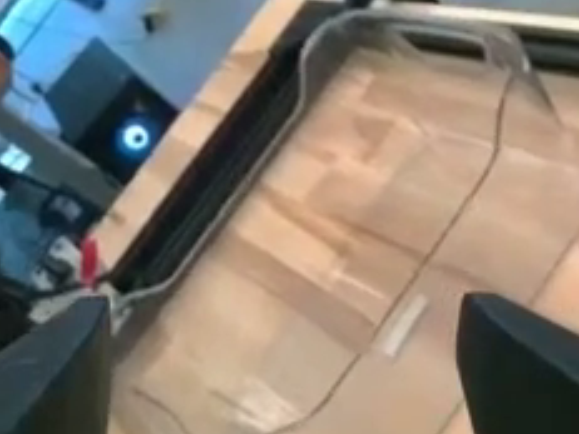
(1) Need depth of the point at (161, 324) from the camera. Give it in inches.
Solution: Approx. 24.9 inches.
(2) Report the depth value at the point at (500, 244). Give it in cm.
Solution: Approx. 46.0 centimeters.
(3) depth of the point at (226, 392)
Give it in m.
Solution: Approx. 0.539 meters.
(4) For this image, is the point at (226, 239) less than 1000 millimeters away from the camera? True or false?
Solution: True.
